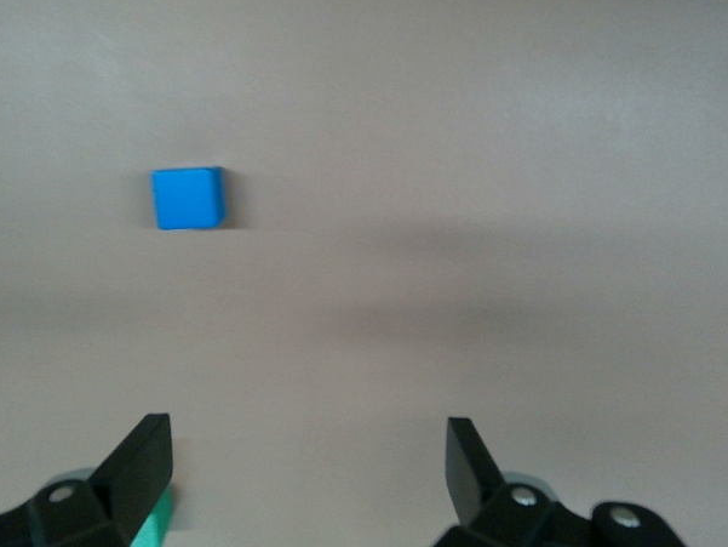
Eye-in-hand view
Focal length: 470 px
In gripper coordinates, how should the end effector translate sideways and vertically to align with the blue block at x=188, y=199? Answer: It's 4.6 inches to the left and 3.2 inches up.
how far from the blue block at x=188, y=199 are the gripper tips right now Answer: Estimated at 11.0 inches.
